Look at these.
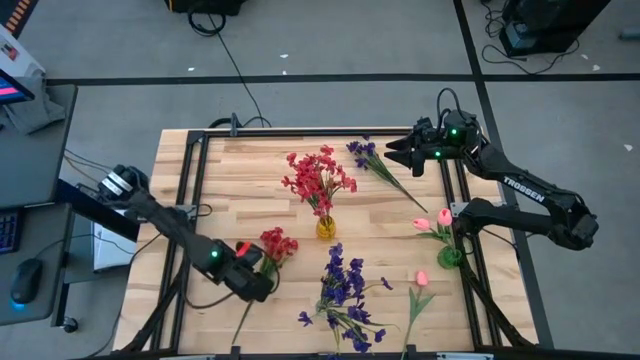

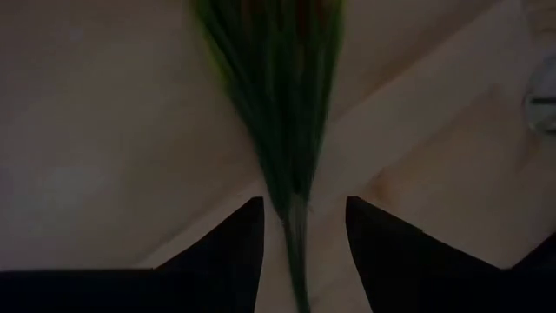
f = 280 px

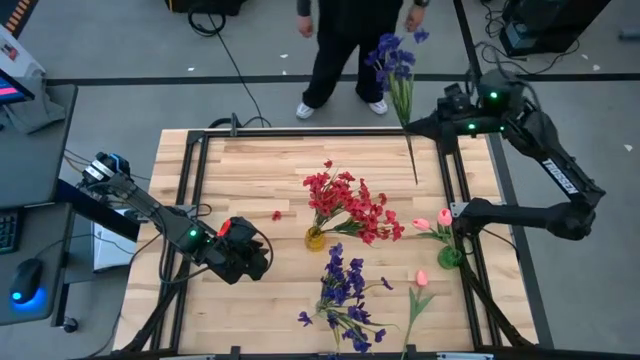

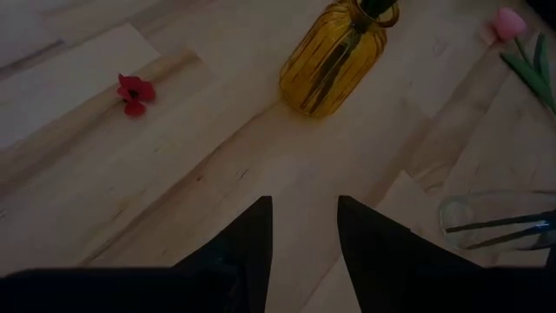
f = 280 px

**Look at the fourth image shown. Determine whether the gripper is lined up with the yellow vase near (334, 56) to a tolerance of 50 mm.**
No.

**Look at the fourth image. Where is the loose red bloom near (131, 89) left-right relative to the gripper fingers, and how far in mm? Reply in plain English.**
The left-right offset of the loose red bloom near (131, 89) with respect to the end effector is 130 mm left.

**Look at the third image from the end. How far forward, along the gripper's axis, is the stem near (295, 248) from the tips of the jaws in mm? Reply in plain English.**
Moving straight along its axis, the tool tip reaches the level of the stem near (295, 248) after 46 mm.

